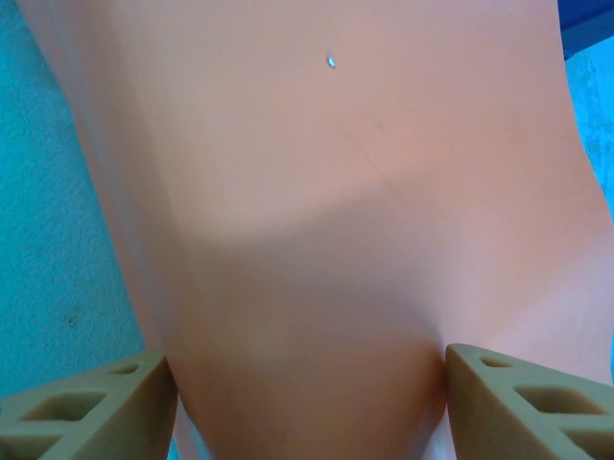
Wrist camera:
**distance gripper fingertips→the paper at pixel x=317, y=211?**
4.0 cm away.

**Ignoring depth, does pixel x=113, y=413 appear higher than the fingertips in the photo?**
No.

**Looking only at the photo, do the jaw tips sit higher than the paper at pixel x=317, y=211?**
No.

